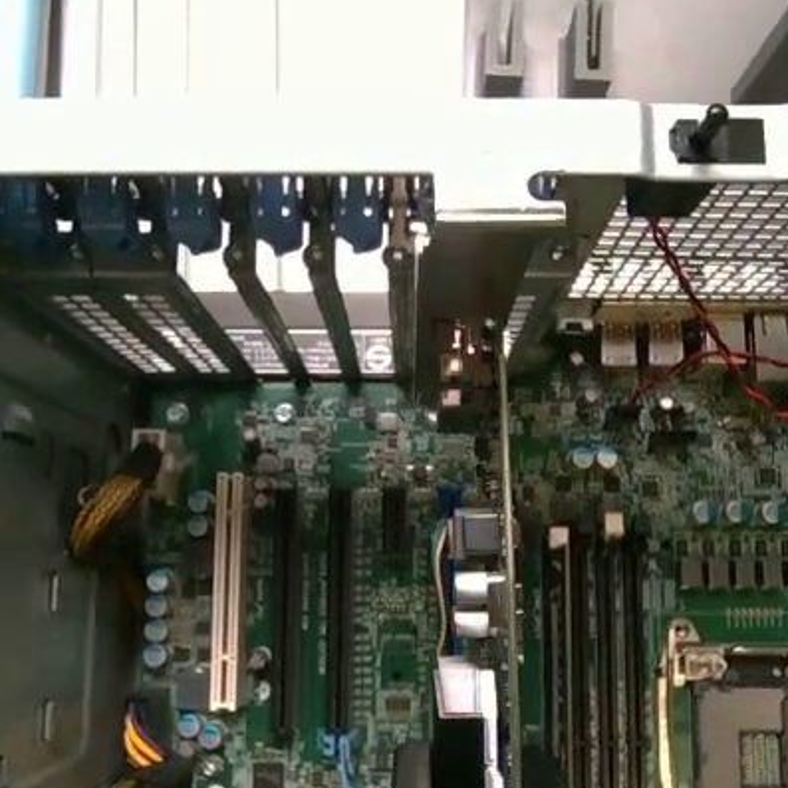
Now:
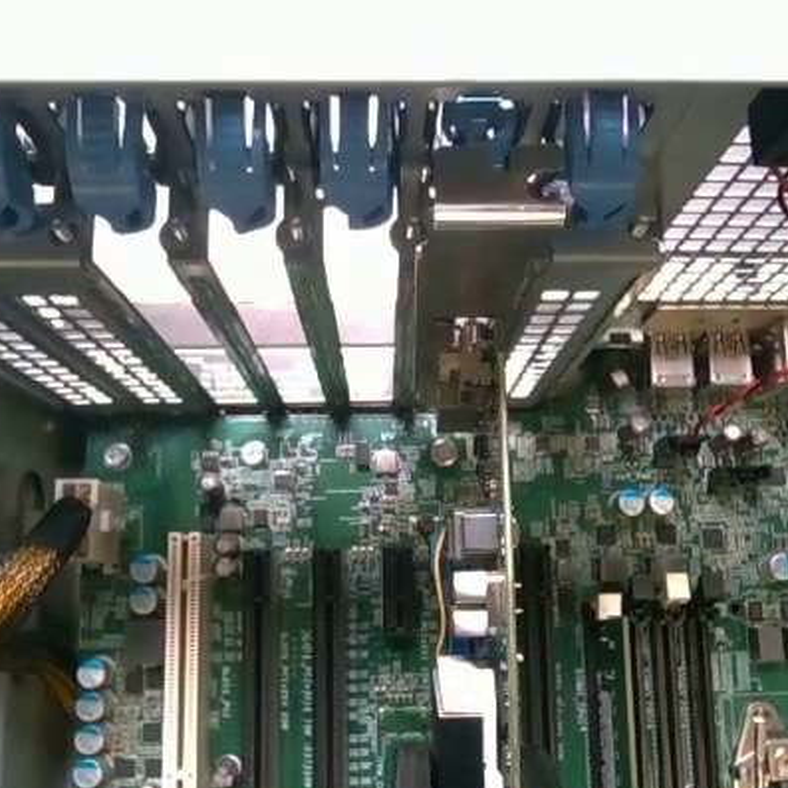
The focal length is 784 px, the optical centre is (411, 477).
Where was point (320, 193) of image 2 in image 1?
[333, 227]
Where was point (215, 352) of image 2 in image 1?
[255, 331]
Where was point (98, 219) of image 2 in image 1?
[181, 245]
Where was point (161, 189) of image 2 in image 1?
[225, 224]
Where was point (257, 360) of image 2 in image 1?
[288, 340]
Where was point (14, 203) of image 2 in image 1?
[128, 234]
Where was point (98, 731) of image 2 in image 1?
[162, 624]
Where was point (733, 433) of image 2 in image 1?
[667, 404]
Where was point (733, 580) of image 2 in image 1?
[665, 522]
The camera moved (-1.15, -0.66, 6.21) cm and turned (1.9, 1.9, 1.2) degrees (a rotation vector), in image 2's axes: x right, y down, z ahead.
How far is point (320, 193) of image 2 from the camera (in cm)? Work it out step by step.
In image 1: (333, 227)
Lens distortion: small
Corrected for the turn = (333, 227) rotated by (-1.9, -1.9, -1.2) degrees = (303, 256)
Disparity in y = 256 - 193 = 63 px
Pixels from centre = 256 - 477 = -221 px
Depth = (focal length * move down - pixels from centre * move ahead) / disparity = (784 * (-0.66) - (-221) * 6.21) / 63 = (-517.44 - (-1372.41)) / 63 = 854.97 / 63 = 13.6 cm
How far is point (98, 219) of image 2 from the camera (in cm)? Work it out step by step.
In image 1: (181, 245)
Lens distortion: small
Corrected for the turn = (181, 245) rotated by (-1.9, -1.9, -1.2) degrees = (150, 276)
Disparity in y = 276 - 219 = 57 px
Pixels from centre = 276 - 477 = -201 px
Depth = (focal length * move down - pixels from centre * move ahead) / disparity = (784 * (-0.66) - (-201) * 6.21) / 57 = (-517.44 - (-1248.21)) / 57 = 730.77 / 57 = 12.8 cm
